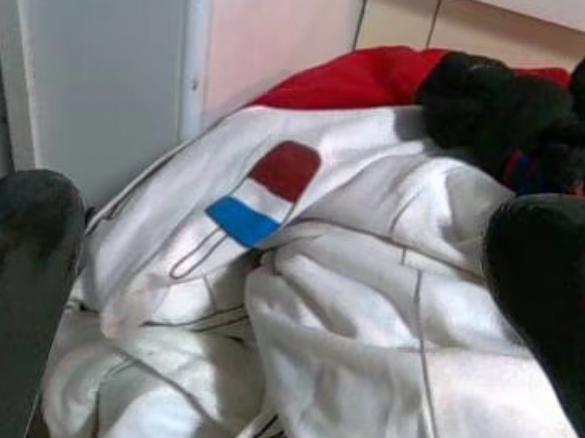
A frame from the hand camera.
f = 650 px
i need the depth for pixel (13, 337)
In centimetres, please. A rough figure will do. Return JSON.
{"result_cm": 7}
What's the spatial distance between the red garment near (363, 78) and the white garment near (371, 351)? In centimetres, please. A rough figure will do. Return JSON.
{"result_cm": 21}
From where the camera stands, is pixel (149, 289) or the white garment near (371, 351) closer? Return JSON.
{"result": "white garment near (371, 351)"}
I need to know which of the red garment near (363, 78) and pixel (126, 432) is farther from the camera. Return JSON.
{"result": "red garment near (363, 78)"}
